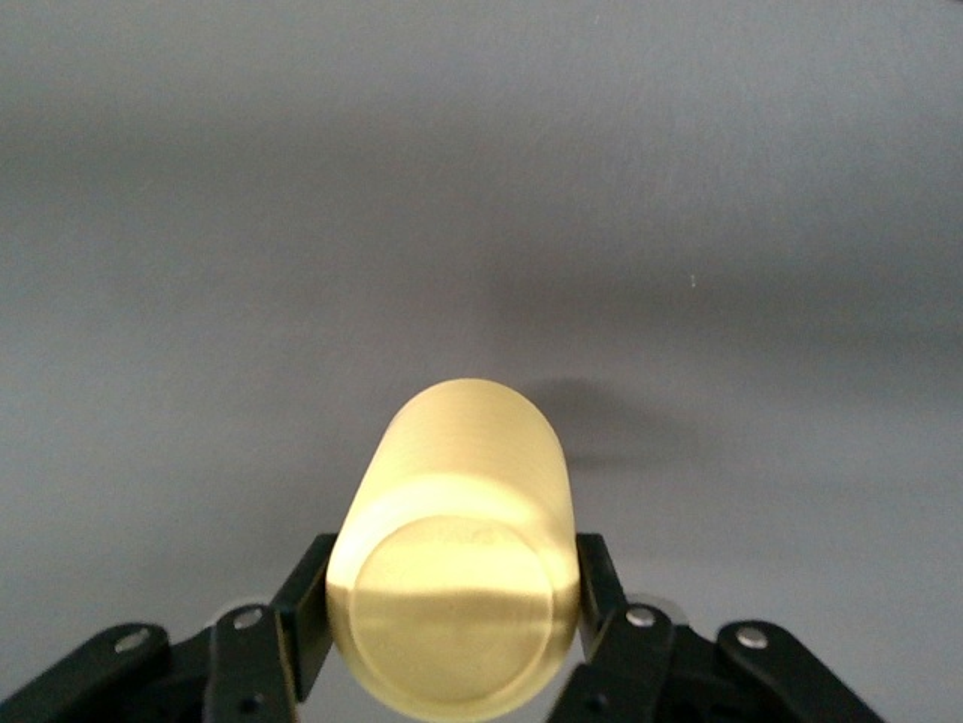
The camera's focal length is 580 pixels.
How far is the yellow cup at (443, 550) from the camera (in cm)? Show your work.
Real size ~ 5.3 cm
Edge pixels: (333, 550), (574, 550)
Apparent size = 574 - 333 = 241 px
Distance from the camera = focal length * real size / apparent size = 580 * 5.3 / 241 = 12.8 cm
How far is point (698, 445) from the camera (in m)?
0.259
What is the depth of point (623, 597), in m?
0.123
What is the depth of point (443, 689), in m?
0.128
